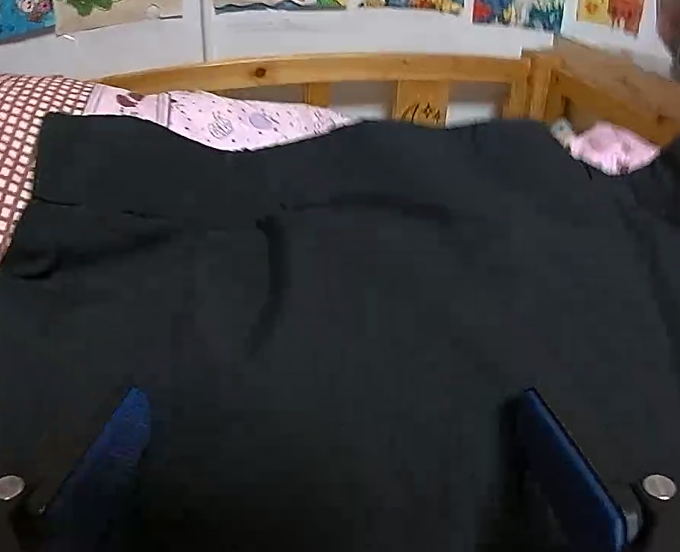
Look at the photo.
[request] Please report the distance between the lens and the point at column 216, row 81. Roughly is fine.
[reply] 78 cm.
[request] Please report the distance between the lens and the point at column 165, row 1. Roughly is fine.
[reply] 72 cm.
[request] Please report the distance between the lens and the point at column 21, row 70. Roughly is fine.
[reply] 70 cm.
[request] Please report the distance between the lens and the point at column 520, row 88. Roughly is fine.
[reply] 92 cm.
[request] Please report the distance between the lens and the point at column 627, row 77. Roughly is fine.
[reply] 72 cm.
